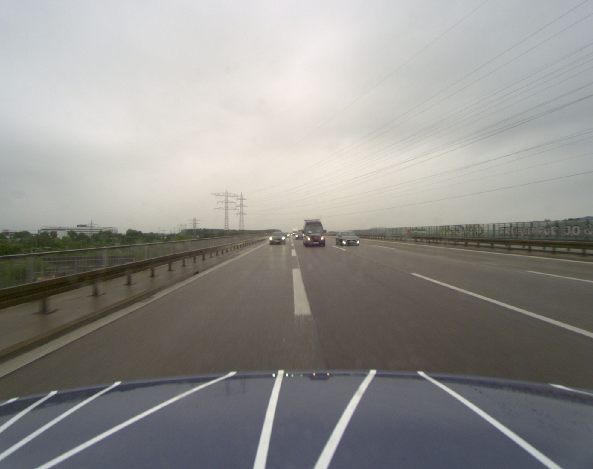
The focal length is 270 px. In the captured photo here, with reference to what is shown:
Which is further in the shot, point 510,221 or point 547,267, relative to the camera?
point 510,221

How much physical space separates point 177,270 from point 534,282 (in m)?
12.0

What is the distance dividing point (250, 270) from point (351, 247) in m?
13.4

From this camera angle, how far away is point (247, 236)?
33320 mm

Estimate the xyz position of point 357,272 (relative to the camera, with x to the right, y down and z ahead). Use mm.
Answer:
(2253, 1433, 10403)

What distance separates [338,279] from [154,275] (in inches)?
260

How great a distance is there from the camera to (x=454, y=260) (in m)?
13.4

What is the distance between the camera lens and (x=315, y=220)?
109 feet

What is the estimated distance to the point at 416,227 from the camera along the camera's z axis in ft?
241

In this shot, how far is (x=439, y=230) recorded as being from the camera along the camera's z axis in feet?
205

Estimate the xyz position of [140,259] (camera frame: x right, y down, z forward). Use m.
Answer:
(-5.72, 0.91, 9.62)

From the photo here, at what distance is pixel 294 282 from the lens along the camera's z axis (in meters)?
8.59

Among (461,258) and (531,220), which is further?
(531,220)

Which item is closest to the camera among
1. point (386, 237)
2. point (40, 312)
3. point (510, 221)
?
point (40, 312)

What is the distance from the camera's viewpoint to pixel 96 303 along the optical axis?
19.5ft

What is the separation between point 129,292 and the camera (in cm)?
708

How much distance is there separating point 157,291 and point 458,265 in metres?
11.7

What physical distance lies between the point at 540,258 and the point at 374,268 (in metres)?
8.51

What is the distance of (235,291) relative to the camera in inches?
299

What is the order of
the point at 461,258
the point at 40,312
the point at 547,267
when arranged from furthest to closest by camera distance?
the point at 461,258, the point at 547,267, the point at 40,312

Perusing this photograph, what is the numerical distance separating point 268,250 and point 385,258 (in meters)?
10.5

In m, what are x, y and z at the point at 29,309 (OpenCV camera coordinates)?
(-4.34, 1.22, 4.17)

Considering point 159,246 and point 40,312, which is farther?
point 159,246
